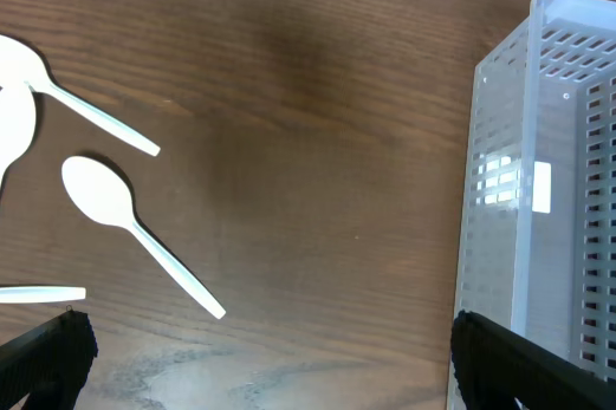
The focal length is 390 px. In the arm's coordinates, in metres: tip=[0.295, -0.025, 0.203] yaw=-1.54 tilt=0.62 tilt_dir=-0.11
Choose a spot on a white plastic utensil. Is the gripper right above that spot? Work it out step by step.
White plastic utensil: pixel (11, 115)
Going straight down, the gripper lands at: (239, 283)
Error right in the picture: about -0.182 m
Error up in the picture: about 0.128 m
Picture right, in the arm's axes = (cos(yaw), sin(yaw)) = (cos(-1.54), sin(-1.54)) = (0.031, -1.000)
Picture up, in the arm's axes = (-sin(yaw), cos(yaw)) = (1.000, 0.031)
Move = error right * picture right + error up * picture up = -0.182 * (0.031, -1.000) + 0.128 * (1.000, 0.031) = (0.122, 0.186) m
Goal = tip + move = (0.295, -0.025) + (0.122, 0.186) = (0.417, 0.161) m
Distance to move = sqrt(0.122^2 + 0.186^2) = 0.222 m
Lined up (within 0.02 m)? 0.222 >= 0.02, so no
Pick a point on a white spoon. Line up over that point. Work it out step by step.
White spoon: pixel (95, 186)
Going straight down, the gripper lands at: (239, 283)
Error right in the picture: about -0.115 m
Error up in the picture: about 0.074 m
Picture right, in the arm's axes = (cos(yaw), sin(yaw)) = (cos(-1.54), sin(-1.54)) = (0.031, -1.000)
Picture up, in the arm's axes = (-sin(yaw), cos(yaw)) = (1.000, 0.031)
Move = error right * picture right + error up * picture up = -0.115 * (0.031, -1.000) + 0.074 * (1.000, 0.031) = (0.070, 0.117) m
Goal = tip + move = (0.295, -0.025) + (0.070, 0.117) = (0.365, 0.092) m
Distance to move = sqrt(0.070^2 + 0.117^2) = 0.136 m
Lined up before moving (within 0.02 m)? 0.136 >= 0.02, so no
